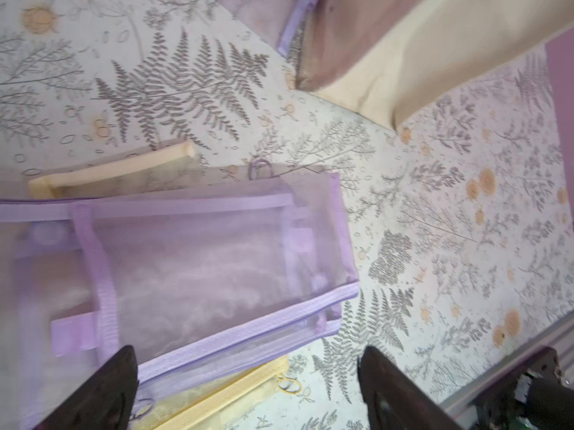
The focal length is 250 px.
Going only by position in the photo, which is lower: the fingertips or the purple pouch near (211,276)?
the fingertips
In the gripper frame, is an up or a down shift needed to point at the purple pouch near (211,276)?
down
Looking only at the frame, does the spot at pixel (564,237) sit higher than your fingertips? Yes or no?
yes
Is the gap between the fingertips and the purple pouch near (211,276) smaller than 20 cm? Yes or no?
yes
